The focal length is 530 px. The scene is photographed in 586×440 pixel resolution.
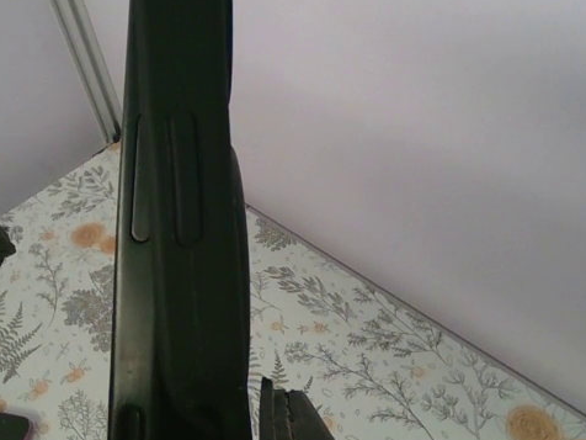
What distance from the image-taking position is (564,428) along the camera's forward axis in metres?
0.437

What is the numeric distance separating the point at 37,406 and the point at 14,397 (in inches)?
1.12

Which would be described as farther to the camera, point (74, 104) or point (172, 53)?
point (74, 104)

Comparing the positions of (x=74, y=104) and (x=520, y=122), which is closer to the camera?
(x=520, y=122)

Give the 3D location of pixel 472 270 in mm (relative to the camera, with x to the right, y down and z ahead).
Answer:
(144, 41, 445)

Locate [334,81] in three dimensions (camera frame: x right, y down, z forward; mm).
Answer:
(31, -109, 427)

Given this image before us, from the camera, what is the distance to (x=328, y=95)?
44.0 centimetres

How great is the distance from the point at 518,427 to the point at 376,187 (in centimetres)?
22.5

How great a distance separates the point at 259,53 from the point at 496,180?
22.6cm

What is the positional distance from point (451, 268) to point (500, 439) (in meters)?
0.140

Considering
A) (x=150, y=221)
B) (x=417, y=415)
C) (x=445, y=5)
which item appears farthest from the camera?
(x=417, y=415)

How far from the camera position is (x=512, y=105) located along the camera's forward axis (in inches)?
13.23

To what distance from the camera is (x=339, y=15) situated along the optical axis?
384 millimetres

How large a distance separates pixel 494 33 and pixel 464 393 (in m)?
0.293

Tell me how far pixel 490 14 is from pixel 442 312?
0.280m

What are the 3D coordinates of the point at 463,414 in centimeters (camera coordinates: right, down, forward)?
(14.0, 16.1, 44.8)

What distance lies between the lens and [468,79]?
0.346 metres

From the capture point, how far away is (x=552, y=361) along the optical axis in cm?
44.0

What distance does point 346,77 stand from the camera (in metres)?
0.415

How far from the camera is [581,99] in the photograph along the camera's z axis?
1.002ft

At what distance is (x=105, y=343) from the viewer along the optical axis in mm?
508

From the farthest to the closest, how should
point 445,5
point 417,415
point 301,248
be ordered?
1. point 301,248
2. point 417,415
3. point 445,5

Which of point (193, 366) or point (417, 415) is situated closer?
point (193, 366)
